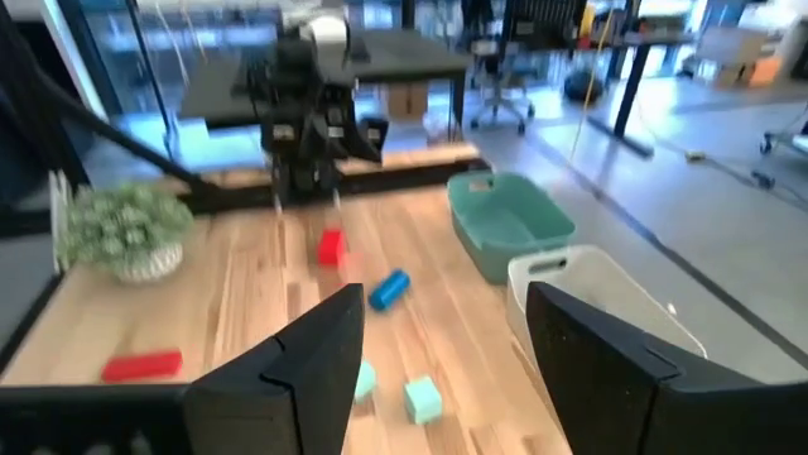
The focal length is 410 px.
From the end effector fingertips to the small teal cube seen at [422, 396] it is 34.5 cm.
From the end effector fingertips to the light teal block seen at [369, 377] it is 36.6 cm.
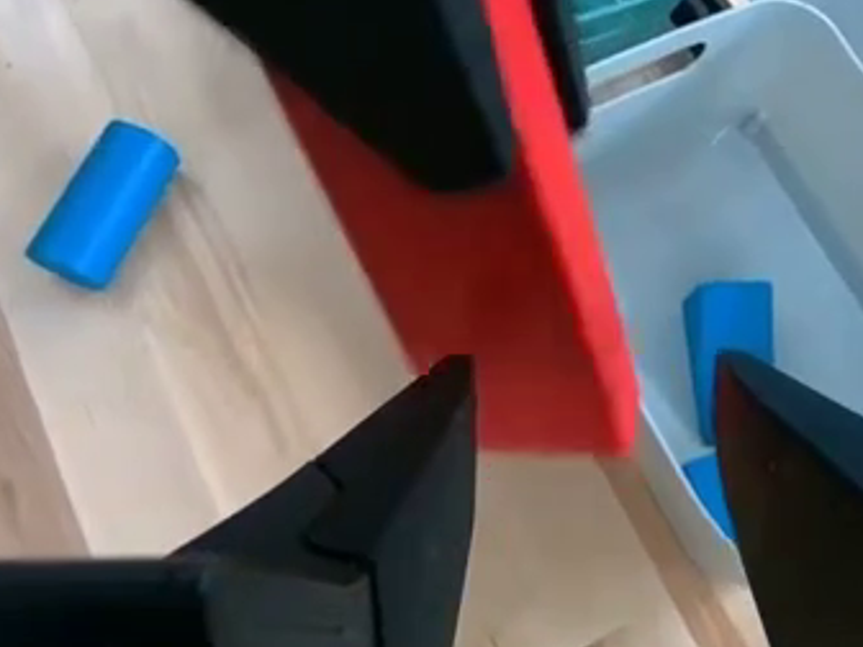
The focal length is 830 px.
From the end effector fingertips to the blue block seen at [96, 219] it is 26.5 cm.
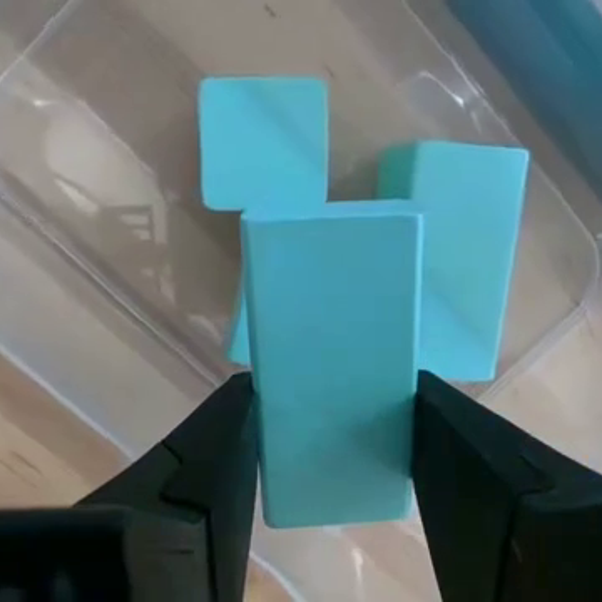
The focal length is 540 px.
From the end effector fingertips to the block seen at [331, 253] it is 3.4 cm.
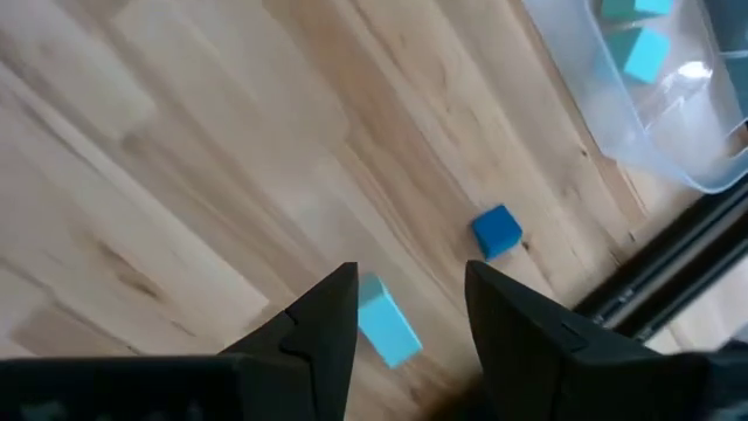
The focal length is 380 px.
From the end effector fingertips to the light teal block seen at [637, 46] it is 25.8 cm.
